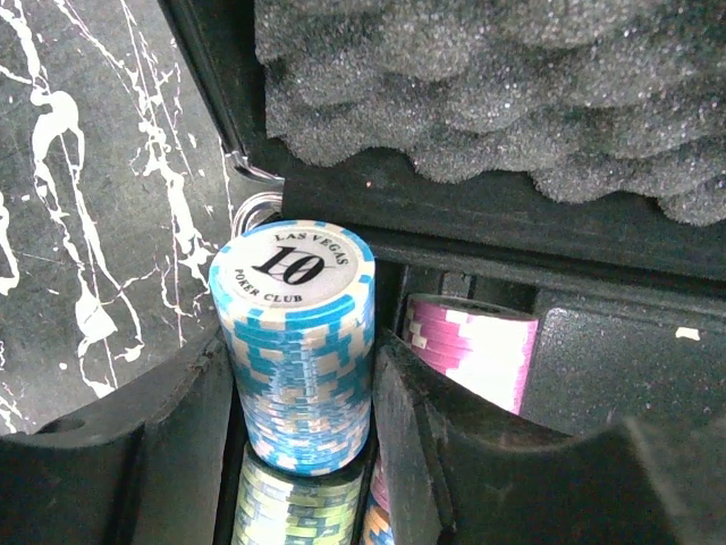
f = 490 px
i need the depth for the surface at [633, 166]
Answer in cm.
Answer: ~12.8 cm
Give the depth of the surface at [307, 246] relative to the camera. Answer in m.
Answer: ~0.121 m
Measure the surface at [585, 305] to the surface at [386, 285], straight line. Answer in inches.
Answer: ~2.5 in
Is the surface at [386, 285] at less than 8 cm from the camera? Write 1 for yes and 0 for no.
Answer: 0
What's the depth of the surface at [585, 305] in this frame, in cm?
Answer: ~16.4 cm
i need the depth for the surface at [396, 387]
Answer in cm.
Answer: ~10.7 cm
